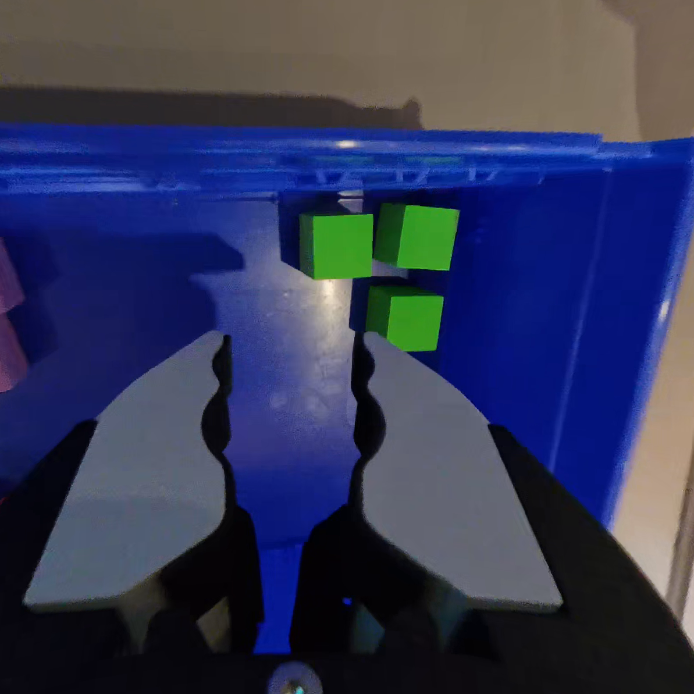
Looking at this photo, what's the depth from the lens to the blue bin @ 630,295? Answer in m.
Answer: Estimated at 0.159 m.
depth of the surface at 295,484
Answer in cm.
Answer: 24.5 cm, roughly.
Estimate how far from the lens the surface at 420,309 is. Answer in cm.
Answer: The camera is 21.0 cm from the surface at 420,309.
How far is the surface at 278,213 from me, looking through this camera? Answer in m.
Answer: Approximately 0.202 m.
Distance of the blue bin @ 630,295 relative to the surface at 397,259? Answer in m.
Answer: It comes to 0.082 m.
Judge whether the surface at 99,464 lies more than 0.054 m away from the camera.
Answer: Yes
